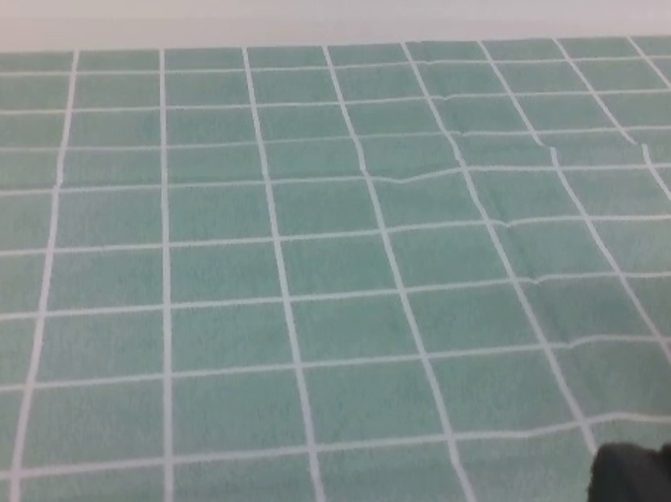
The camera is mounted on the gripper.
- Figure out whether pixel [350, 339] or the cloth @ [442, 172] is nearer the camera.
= pixel [350, 339]
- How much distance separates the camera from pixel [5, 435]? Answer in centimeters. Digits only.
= 29
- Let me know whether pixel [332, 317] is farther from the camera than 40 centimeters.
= no
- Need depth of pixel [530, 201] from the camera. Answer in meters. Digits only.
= 0.42
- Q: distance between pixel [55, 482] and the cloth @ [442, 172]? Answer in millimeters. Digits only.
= 243
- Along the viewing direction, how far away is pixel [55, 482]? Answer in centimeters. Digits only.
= 28
